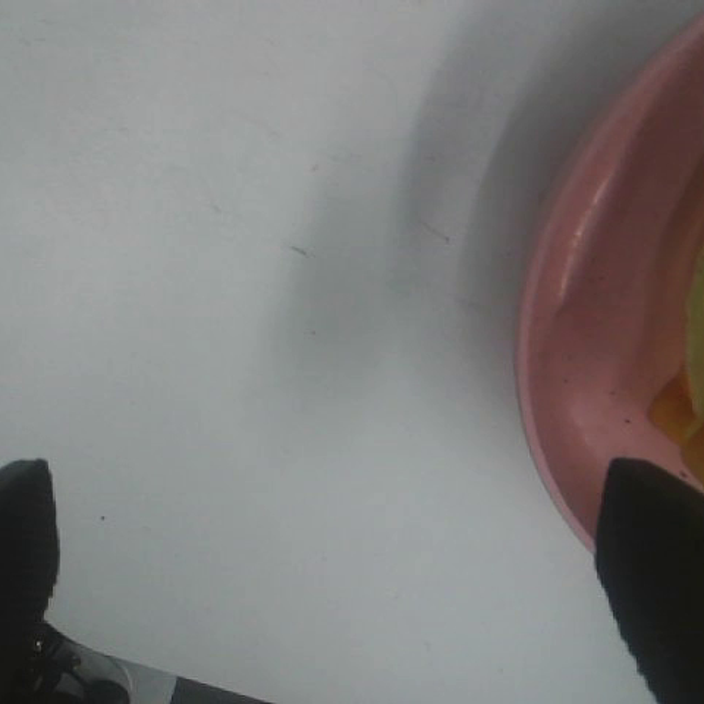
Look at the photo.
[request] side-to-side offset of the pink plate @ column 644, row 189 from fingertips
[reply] right: 9.4 centimetres
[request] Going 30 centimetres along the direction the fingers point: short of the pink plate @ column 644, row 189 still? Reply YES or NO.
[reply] NO
